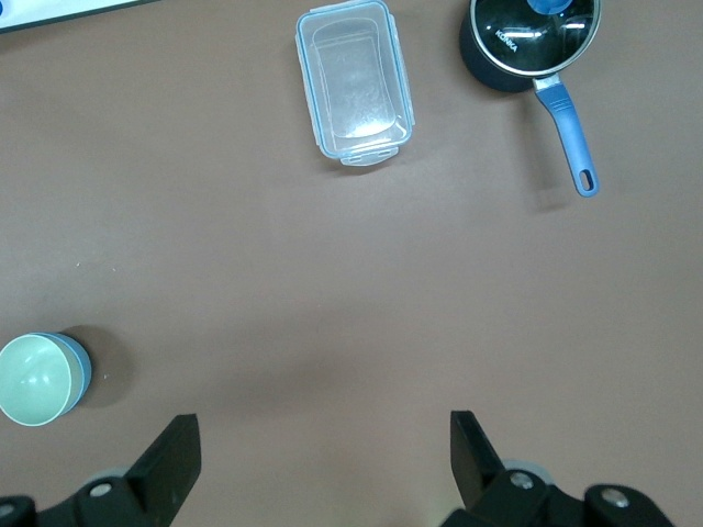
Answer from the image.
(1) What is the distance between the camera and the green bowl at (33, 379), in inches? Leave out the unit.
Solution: 26.2
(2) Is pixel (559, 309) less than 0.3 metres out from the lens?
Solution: No
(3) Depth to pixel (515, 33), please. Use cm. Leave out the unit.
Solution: 56.8
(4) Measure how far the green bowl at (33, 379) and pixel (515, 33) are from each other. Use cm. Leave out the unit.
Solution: 88.1
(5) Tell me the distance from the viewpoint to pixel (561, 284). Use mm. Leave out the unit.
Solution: 664
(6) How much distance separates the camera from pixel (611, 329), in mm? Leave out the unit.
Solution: 668
